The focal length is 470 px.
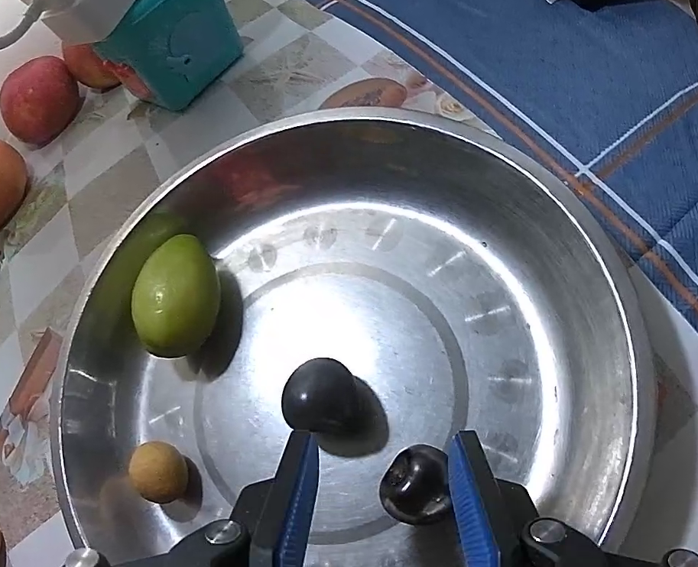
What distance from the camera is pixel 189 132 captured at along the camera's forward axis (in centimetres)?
26.7

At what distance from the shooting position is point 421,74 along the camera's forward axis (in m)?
0.237

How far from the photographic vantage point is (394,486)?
0.450ft

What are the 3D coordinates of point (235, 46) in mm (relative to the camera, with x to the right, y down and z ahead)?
(-78, -160, 280)

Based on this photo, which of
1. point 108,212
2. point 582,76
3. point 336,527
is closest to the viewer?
point 336,527

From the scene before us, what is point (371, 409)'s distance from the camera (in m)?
0.171

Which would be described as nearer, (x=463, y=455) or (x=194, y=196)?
(x=463, y=455)

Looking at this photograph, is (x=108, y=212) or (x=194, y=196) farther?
(x=108, y=212)

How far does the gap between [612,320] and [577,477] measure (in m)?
0.053

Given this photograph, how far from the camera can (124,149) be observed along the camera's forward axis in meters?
0.280

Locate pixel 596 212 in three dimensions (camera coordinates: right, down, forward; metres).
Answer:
(0.105, -0.032, 0.179)

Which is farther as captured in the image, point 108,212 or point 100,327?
point 108,212

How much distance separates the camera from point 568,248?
0.490 feet

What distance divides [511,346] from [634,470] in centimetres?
6.7

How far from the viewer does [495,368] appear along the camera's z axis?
0.537ft

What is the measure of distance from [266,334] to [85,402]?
0.089 m

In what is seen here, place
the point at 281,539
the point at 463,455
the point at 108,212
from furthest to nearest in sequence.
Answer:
1. the point at 108,212
2. the point at 463,455
3. the point at 281,539

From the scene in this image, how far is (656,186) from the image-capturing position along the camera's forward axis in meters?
0.177

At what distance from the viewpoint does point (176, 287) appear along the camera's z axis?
0.178 metres

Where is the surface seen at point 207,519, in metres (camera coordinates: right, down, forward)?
(-0.059, 0.094, 0.167)

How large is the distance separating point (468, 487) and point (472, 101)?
194mm

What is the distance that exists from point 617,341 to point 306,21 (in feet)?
0.926

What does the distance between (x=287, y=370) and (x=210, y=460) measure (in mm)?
50
